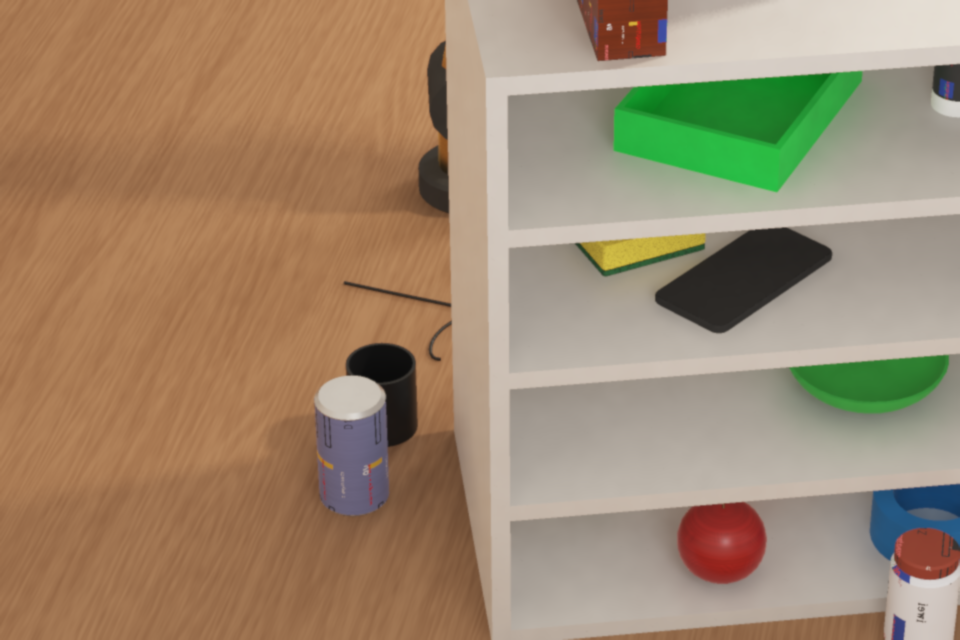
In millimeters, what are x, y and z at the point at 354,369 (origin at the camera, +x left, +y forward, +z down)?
(122, 2737, 48)

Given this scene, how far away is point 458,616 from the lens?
252.9 cm

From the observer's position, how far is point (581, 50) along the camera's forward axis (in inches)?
86.14

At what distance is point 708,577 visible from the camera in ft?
8.227

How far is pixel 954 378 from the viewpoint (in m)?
2.546

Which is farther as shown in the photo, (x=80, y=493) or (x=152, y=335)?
(x=152, y=335)

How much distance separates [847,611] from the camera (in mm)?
2522

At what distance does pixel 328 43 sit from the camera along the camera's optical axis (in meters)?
3.364

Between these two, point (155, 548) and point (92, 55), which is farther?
point (92, 55)

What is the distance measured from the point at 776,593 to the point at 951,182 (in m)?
0.444

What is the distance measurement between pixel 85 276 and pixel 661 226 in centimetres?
91.2

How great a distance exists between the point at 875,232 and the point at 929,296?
0.105 meters

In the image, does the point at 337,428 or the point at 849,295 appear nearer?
the point at 849,295

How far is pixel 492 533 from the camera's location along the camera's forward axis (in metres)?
2.420

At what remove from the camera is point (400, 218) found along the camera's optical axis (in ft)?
10.022

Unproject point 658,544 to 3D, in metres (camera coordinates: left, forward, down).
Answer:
(-0.164, 2.581, 0.206)

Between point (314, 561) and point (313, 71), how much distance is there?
0.885m

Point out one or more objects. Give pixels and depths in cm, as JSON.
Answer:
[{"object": "can", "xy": [352, 445], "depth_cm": 259.0}, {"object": "phone", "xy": [743, 277], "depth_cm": 241.7}]
